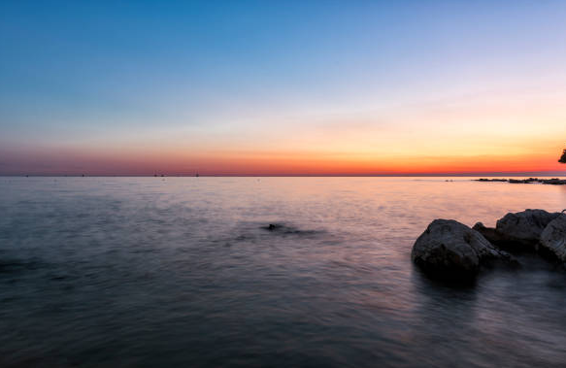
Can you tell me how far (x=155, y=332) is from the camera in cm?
717

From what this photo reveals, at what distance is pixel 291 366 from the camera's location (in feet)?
19.4

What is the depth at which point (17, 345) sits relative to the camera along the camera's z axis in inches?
257

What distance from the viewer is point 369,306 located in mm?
8935

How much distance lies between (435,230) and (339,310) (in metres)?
7.09

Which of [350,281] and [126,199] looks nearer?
[350,281]

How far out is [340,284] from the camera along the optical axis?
427 inches

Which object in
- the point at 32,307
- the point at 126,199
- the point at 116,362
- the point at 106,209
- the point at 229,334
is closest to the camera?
the point at 116,362

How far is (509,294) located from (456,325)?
370cm

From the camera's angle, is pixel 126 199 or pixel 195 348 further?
pixel 126 199

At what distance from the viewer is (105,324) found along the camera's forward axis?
754 cm

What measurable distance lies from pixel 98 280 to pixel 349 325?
929 cm

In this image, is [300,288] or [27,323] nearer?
[27,323]

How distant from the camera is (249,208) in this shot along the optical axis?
39.2 m

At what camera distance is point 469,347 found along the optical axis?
6.74 metres

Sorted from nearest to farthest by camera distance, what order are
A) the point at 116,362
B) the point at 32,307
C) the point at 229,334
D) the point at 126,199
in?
the point at 116,362
the point at 229,334
the point at 32,307
the point at 126,199

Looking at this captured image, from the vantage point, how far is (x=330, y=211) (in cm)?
3636

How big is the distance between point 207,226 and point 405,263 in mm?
15783

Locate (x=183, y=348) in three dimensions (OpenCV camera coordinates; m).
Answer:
(-2.17, 3.57, 6.54)

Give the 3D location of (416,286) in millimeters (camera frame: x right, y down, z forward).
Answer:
(4619, 3586, 10591)

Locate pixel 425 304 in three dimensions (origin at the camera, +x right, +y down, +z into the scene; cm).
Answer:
(427, 361, 912)

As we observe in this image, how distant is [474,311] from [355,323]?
3698 mm

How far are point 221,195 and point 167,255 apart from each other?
48.3 meters
